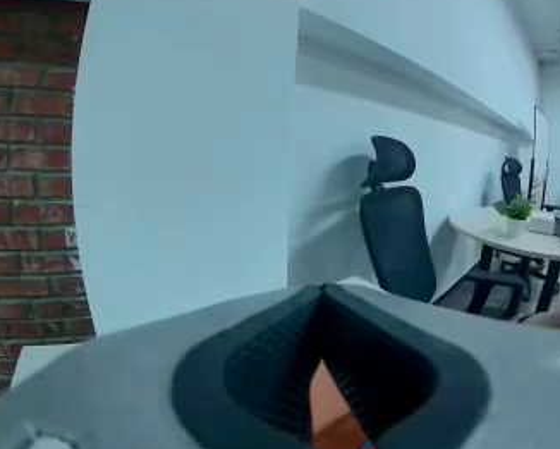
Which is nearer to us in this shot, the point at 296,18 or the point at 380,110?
point at 296,18
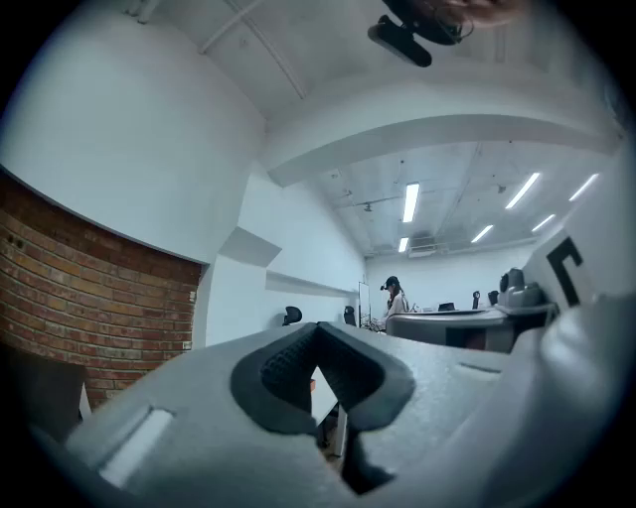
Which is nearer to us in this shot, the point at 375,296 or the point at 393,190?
point at 393,190
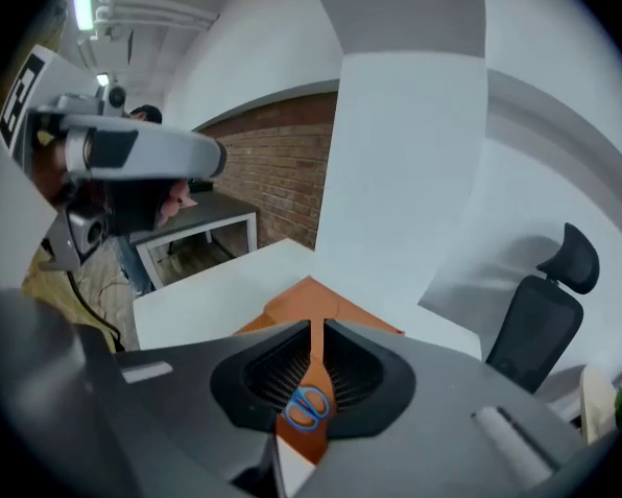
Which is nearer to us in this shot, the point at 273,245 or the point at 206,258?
point at 273,245
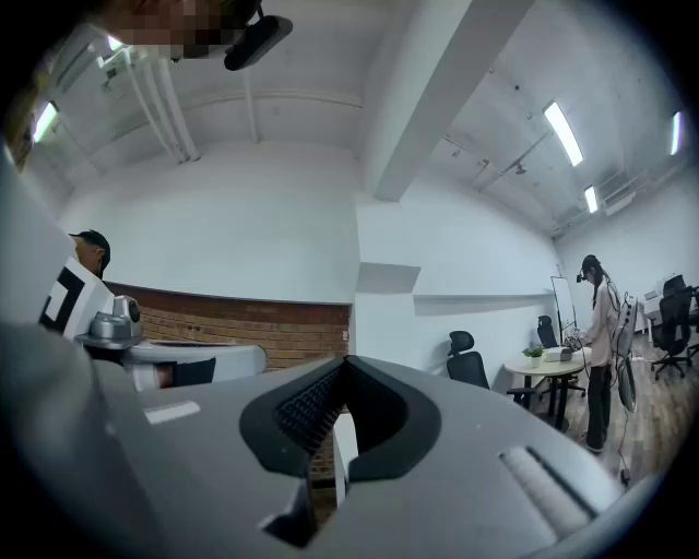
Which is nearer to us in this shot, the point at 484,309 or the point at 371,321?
point at 371,321
